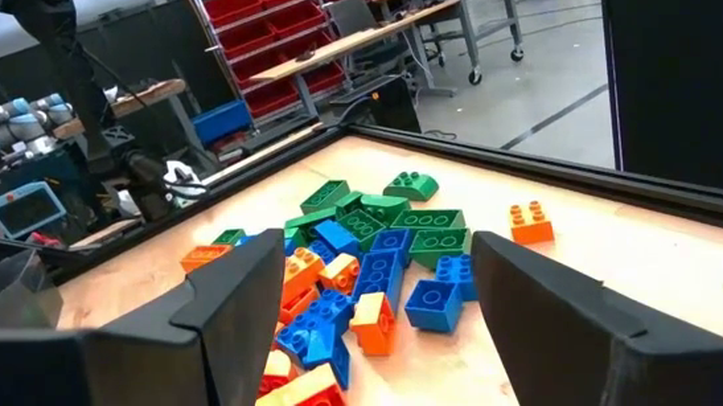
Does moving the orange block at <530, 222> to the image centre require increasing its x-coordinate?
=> no
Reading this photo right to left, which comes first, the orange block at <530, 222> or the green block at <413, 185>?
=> the orange block
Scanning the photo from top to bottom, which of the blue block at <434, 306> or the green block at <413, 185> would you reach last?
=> the blue block
